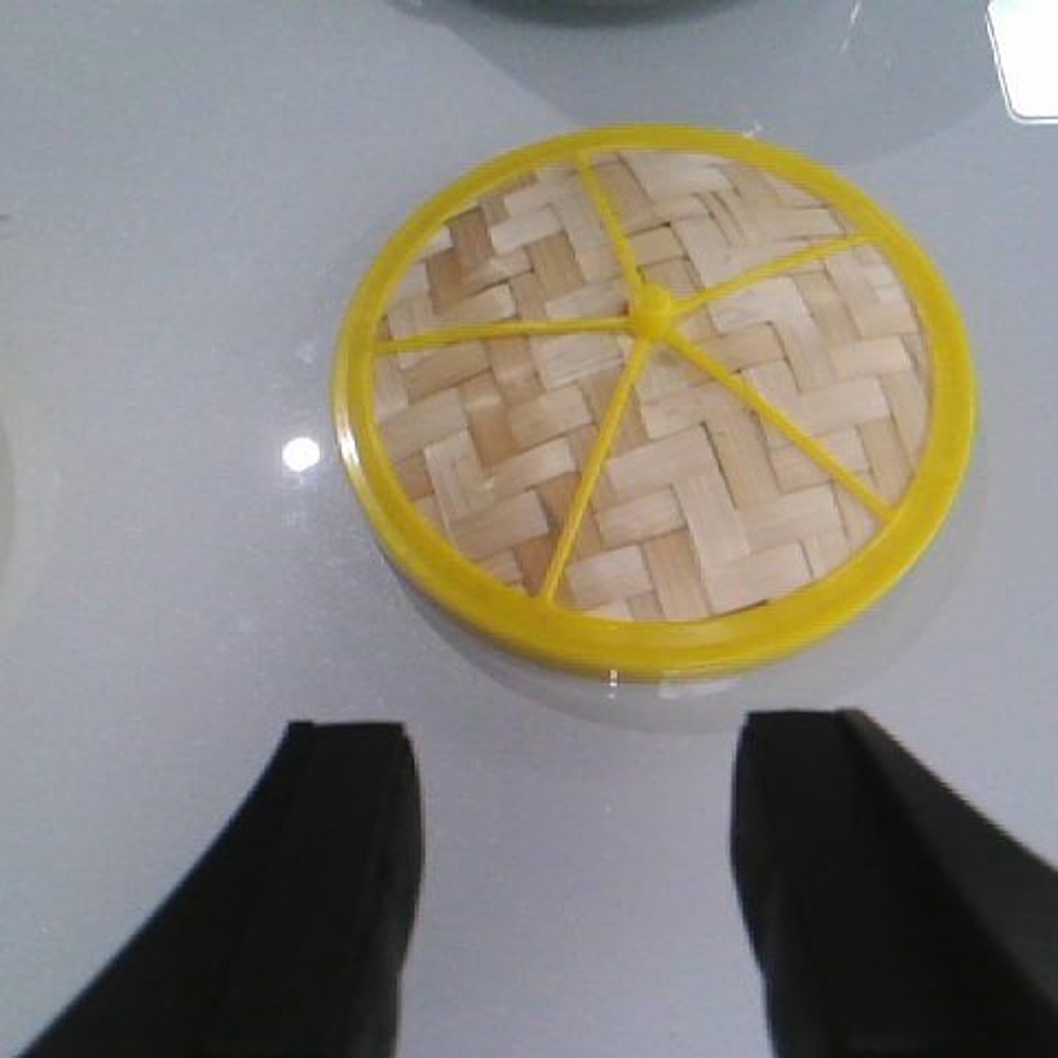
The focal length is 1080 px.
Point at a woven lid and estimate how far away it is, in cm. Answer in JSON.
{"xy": [655, 402], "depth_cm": 34.9}
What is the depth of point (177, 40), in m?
0.480
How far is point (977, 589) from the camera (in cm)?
35.6
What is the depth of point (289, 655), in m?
0.350
